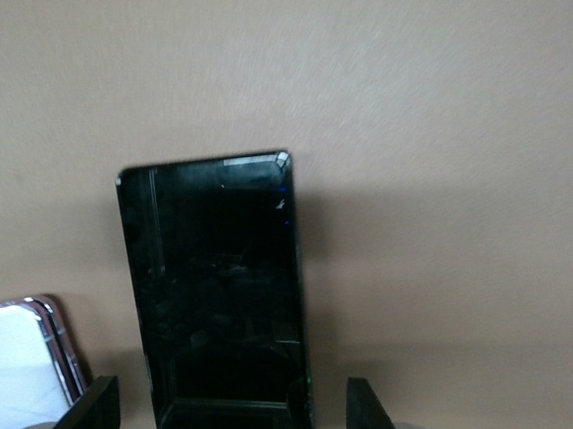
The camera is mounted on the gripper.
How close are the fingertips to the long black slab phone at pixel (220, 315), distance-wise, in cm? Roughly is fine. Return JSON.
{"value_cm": 3}
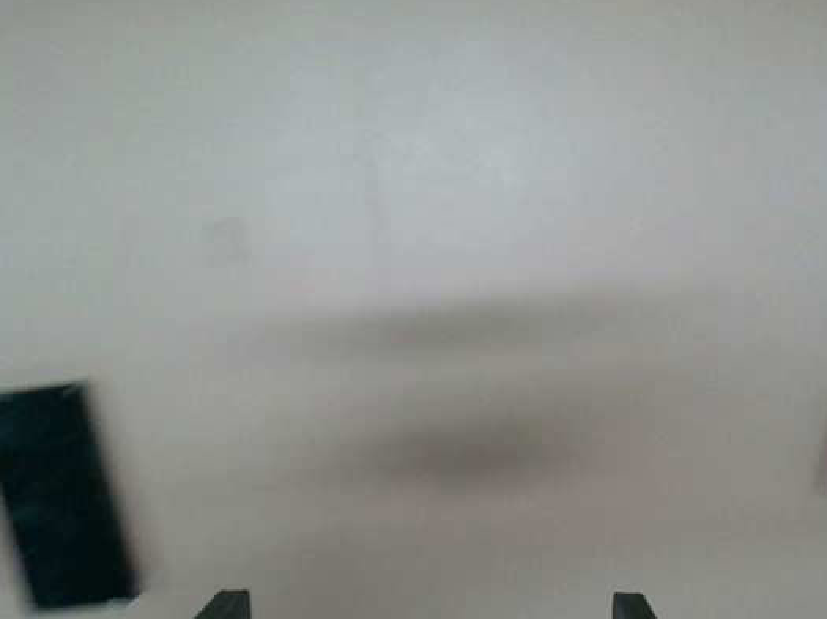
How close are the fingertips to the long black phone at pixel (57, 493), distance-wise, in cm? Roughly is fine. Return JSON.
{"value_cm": 36}
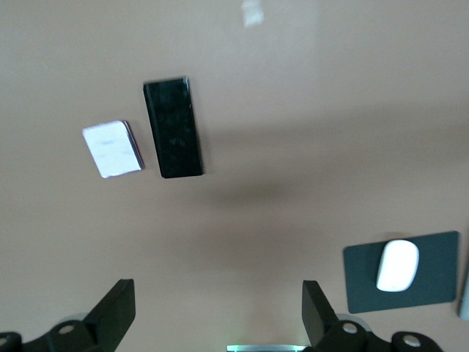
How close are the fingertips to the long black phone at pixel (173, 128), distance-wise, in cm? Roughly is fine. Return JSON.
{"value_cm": 34}
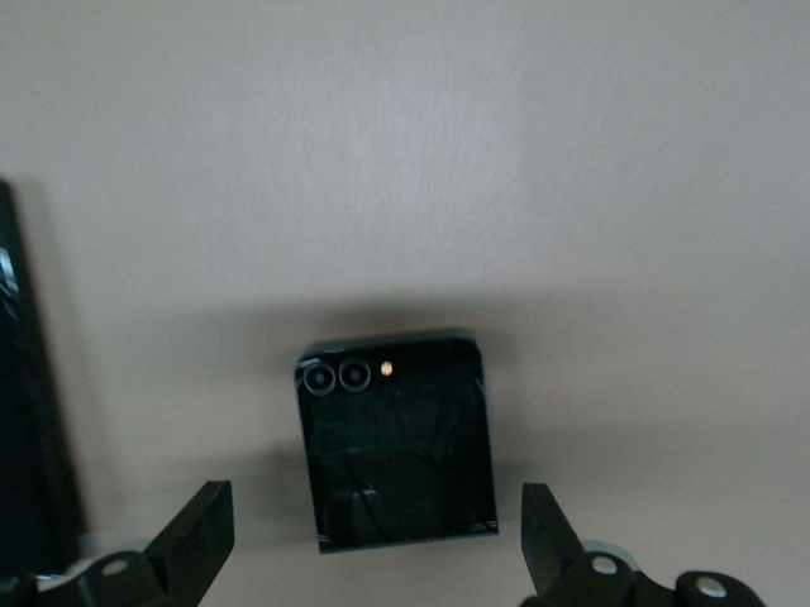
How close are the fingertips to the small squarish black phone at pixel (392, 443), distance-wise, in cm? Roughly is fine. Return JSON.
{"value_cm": 2}
